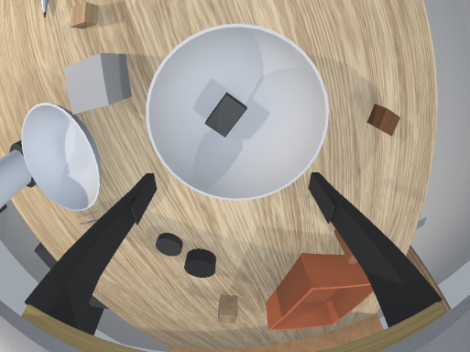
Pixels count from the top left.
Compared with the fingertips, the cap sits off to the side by 10.1 centimeters left.
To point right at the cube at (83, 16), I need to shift 16.6 centimeters left and 14.5 centimeters up.
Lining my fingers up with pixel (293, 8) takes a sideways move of 6.6 centimeters right.
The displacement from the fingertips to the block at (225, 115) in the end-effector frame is 0.7 centimeters left, 1.5 centimeters up and 11.0 centimeters forward.
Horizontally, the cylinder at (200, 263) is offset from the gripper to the left.
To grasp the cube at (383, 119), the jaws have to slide right.
